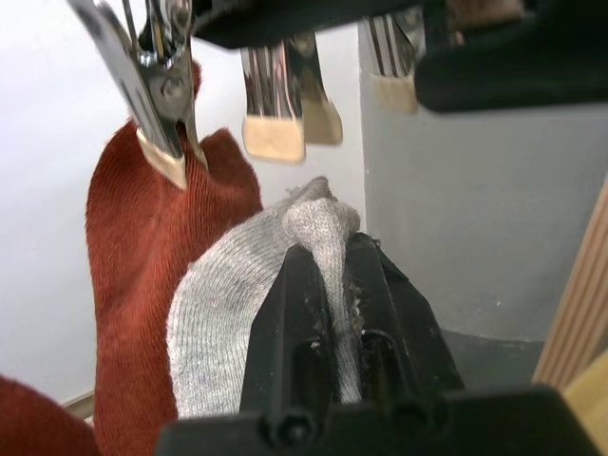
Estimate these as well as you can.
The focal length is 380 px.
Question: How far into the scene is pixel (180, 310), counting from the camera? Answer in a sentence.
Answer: The depth of pixel (180, 310) is 9.6 cm.

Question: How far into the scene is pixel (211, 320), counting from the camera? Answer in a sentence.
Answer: The depth of pixel (211, 320) is 9.7 cm.

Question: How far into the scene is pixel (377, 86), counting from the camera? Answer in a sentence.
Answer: The depth of pixel (377, 86) is 12.4 cm.

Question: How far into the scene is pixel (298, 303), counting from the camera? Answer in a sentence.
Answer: The depth of pixel (298, 303) is 7.3 cm.

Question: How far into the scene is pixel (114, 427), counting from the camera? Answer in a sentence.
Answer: The depth of pixel (114, 427) is 11.1 cm.

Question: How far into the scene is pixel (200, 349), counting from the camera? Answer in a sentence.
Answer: The depth of pixel (200, 349) is 9.5 cm.

